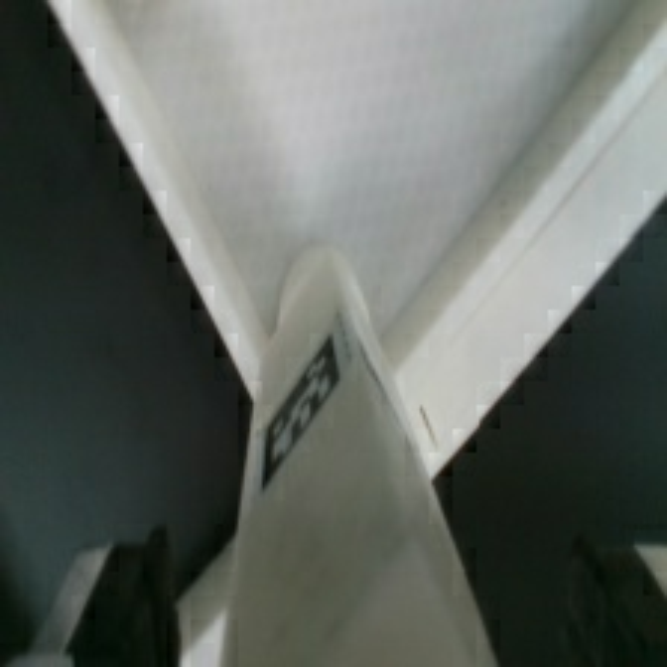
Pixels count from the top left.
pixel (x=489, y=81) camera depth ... 17.7 cm.
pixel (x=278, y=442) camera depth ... 9.8 cm.
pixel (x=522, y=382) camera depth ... 19.9 cm.
